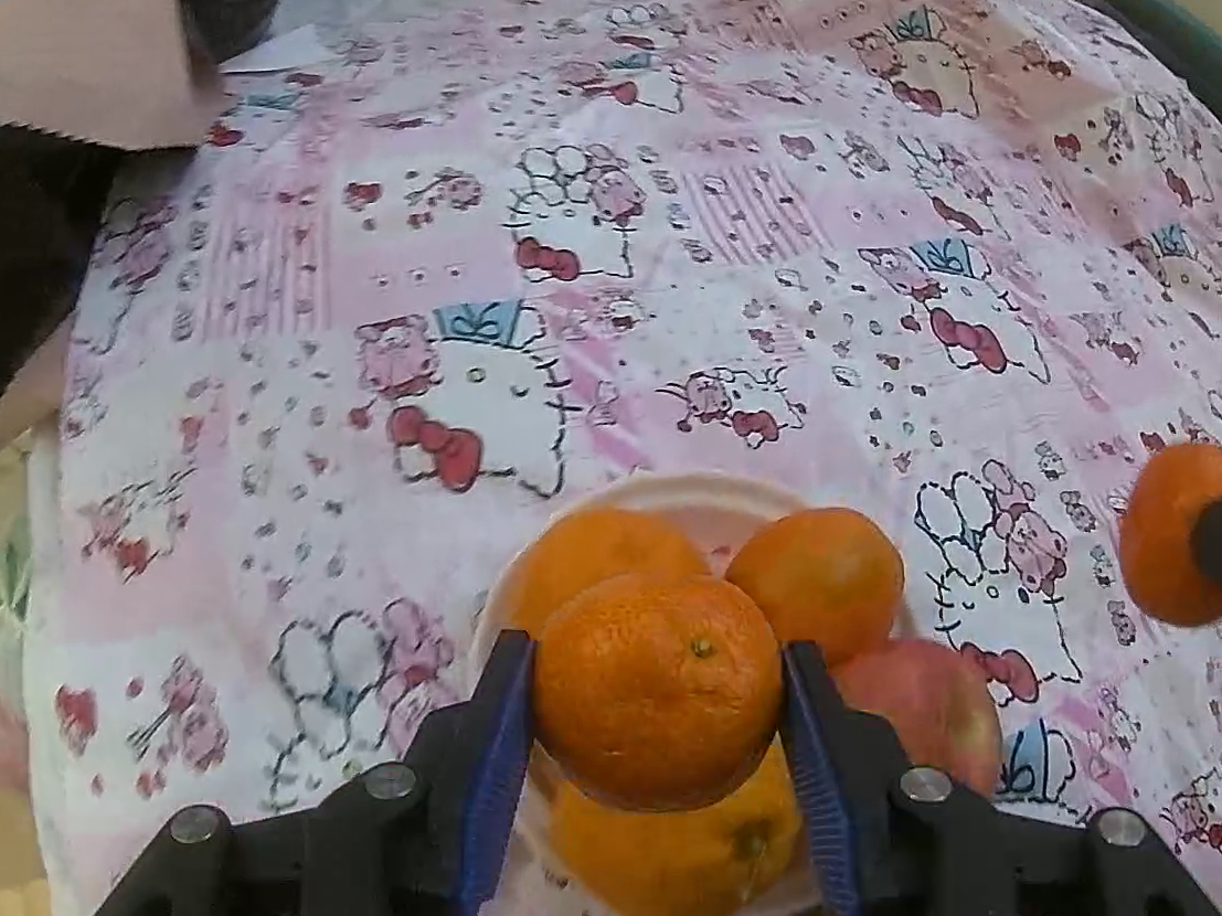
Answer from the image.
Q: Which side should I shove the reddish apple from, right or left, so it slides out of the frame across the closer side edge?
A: left
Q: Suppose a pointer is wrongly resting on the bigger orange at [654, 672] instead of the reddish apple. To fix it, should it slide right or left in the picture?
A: right
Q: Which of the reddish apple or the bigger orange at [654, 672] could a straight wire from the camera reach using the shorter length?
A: the bigger orange
